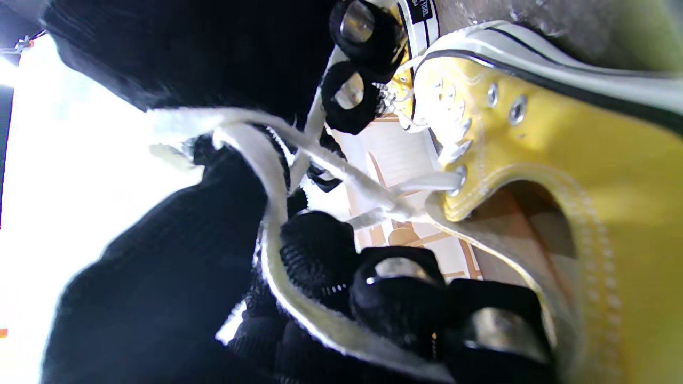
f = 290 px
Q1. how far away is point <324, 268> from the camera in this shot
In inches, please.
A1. 3.7

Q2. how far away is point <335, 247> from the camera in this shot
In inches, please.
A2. 3.8

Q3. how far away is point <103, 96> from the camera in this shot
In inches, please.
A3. 28.1

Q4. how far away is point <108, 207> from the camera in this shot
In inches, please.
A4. 24.7

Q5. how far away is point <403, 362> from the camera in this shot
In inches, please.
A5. 3.0

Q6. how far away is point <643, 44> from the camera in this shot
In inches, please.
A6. 3.6

